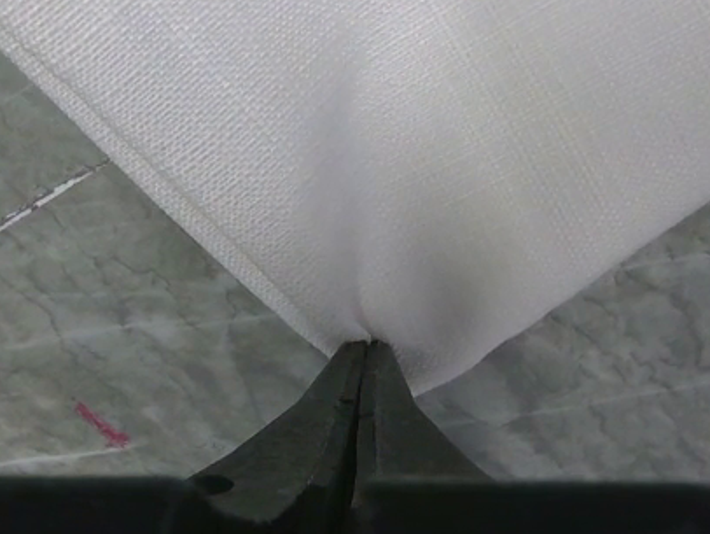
In this image, the depth of the spot at (210, 219) is roughly 12.9 centimeters.
The distance from the camera to the spot at (39, 419) comes out to 15.5 centimeters.
The spot at (387, 393) lies at roughly 11.0 centimeters from the camera.
The distance of the spot at (39, 419) from the spot at (504, 372) is about 10.5 centimeters.
The 3D distance between the spot at (70, 200) and the spot at (210, 219) comes to 3.0 centimeters.
